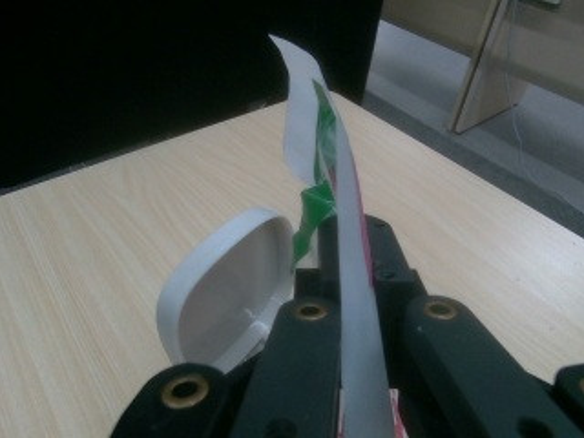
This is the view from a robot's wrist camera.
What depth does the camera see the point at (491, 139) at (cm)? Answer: About 173.9 cm
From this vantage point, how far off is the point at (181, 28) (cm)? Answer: About 77.5 cm
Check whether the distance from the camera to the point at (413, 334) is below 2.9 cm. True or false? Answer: False
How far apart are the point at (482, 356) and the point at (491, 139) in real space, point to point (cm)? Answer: About 193.3 cm
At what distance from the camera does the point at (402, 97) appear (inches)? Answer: About 77.6 in
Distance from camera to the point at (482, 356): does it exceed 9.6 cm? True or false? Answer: False
